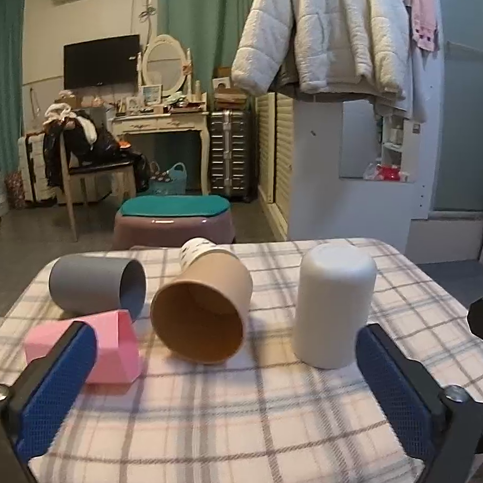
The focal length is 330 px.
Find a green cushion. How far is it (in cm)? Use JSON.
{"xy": [176, 206], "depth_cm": 88.3}
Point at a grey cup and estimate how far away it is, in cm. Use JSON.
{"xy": [95, 283], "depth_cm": 31.8}
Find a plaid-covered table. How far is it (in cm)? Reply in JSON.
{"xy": [238, 427], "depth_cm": 21.6}
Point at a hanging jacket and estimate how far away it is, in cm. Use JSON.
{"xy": [322, 10], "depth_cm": 87.3}
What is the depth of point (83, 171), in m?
1.730
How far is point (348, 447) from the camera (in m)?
0.187
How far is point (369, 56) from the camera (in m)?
0.906
